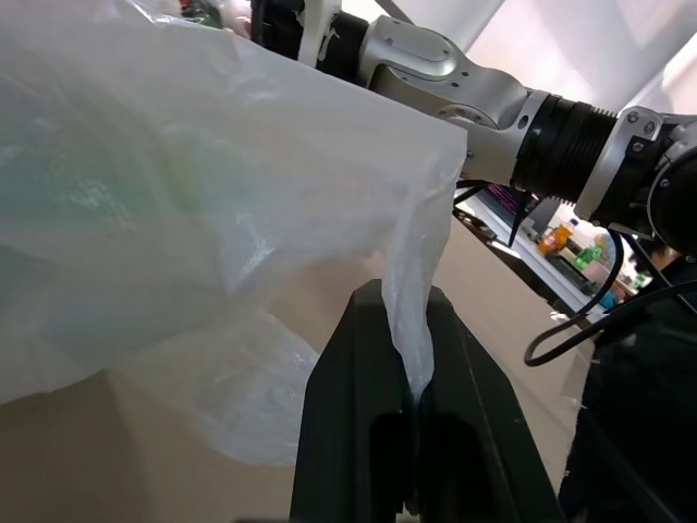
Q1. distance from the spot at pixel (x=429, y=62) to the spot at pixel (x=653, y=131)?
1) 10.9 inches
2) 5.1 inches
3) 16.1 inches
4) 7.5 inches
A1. 2

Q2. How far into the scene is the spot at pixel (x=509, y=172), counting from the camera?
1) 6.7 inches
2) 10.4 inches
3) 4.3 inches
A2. 2

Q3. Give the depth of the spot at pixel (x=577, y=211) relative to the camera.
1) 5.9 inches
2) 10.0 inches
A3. 2

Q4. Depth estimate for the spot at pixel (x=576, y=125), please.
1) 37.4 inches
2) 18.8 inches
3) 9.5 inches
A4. 3

